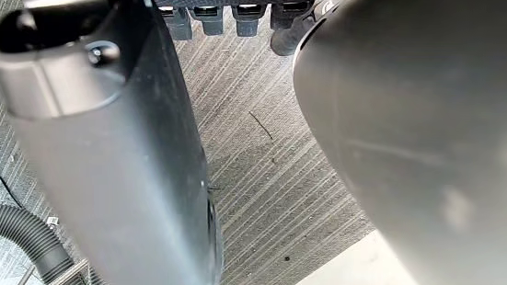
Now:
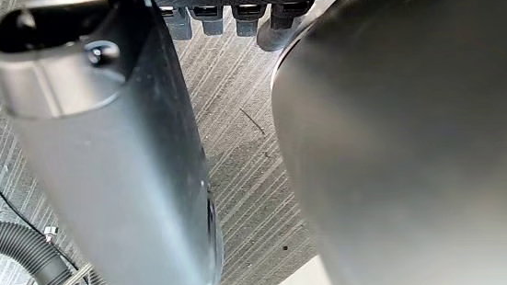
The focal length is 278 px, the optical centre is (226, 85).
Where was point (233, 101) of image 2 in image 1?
[242, 104]
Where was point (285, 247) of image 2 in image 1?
[287, 258]
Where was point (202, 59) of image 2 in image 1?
[215, 60]
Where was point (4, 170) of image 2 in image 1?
[9, 160]
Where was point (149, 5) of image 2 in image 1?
on the gripper
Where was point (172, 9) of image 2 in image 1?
on the gripper
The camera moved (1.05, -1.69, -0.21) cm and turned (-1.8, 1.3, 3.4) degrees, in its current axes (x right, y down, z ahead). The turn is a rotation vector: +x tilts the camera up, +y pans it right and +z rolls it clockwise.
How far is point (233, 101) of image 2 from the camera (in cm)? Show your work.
Match in image 1: (242, 104)
Lens distortion: small
Without the rotation = (242, 104) rotated by (1.8, -1.3, -3.4) degrees = (236, 94)
Parallax in y = 94 - 101 = -7 px, too small to triangulate
Estimated depth ≈ 69.8 cm
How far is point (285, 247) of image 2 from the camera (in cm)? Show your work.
Match in image 1: (287, 258)
Lens distortion: small
Without the rotation = (287, 258) rotated by (1.8, -1.3, -3.4) degrees = (289, 242)
Parallax in y = 242 - 247 = -5 px, too small to triangulate
Estimated depth ≈ 78.8 cm
